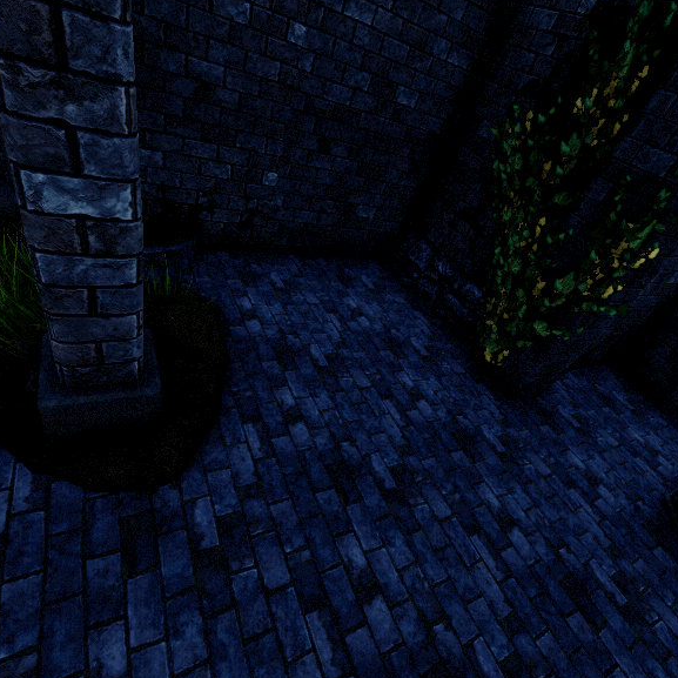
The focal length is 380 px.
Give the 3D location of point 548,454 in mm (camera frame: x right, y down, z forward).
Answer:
(2342, 1299, 4122)

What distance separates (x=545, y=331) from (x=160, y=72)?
188 inches

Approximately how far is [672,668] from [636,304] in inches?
160

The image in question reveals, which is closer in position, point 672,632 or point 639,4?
point 672,632

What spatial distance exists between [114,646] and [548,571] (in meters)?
3.12

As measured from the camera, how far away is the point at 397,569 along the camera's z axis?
8.75ft

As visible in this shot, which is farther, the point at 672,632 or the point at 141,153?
the point at 141,153

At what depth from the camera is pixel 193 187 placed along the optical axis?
4642 mm

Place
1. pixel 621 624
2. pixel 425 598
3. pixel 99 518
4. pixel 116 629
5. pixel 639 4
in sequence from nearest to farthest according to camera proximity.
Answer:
pixel 116 629
pixel 99 518
pixel 425 598
pixel 621 624
pixel 639 4

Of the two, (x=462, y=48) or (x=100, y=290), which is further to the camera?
(x=462, y=48)

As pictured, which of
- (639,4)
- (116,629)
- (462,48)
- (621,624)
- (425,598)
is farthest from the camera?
(462,48)

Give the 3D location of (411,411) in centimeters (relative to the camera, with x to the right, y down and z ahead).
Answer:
(78, 79, 398)

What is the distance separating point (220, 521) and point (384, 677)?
1392 millimetres

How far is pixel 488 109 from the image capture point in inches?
200

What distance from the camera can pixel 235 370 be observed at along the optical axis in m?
3.68

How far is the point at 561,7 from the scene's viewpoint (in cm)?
424

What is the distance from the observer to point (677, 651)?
2.81 meters

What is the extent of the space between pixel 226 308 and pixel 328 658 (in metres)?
3.39

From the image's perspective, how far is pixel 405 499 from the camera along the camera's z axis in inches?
123

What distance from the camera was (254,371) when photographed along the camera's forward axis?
3.74m

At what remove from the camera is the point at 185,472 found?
275 cm

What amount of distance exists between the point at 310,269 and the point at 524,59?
3.68m

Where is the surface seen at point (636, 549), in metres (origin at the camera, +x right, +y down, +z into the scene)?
(2.84, 2.01, 3.46)
